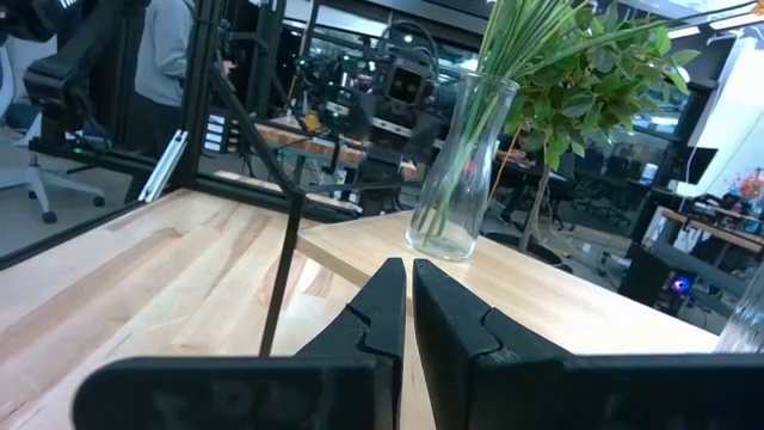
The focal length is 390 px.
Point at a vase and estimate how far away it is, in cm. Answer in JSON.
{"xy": [447, 220], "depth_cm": 31.0}
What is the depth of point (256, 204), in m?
0.744
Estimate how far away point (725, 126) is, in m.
3.697
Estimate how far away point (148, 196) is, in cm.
63.0
